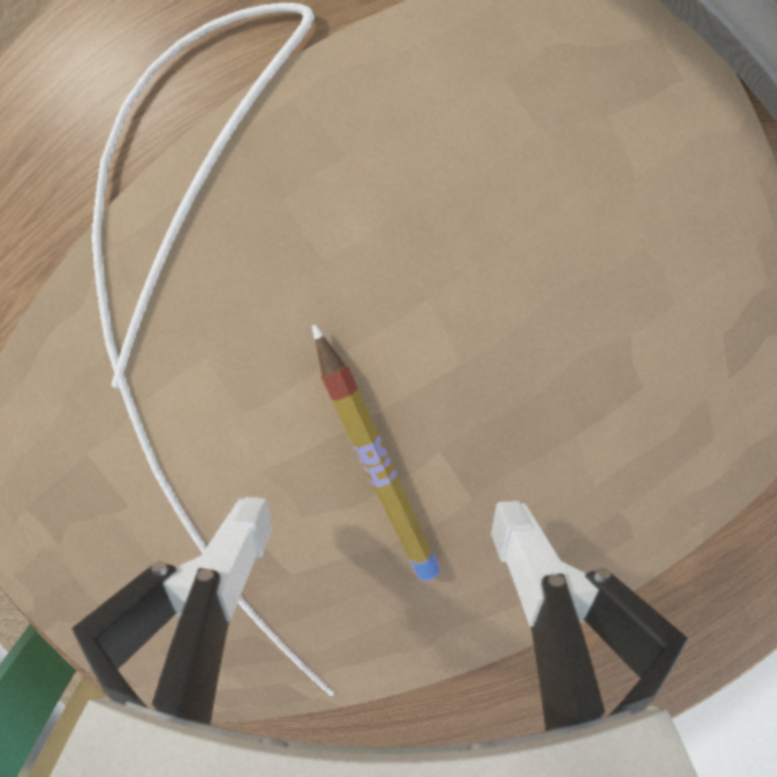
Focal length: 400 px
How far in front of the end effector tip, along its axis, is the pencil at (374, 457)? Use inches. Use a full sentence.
The fingertips would draw level with the pencil at (374, 457) after a forward move of 0.7 inches.
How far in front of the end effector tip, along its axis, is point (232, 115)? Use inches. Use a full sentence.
The fingertips would draw level with point (232, 115) after a forward move of 1.1 inches.
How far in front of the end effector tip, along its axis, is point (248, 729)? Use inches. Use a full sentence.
The fingertips would draw level with point (248, 729) after a forward move of 1.2 inches.
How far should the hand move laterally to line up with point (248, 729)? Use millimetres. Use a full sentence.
The lateral shift required before the jaws line up with point (248, 729) is 121 millimetres to the left.
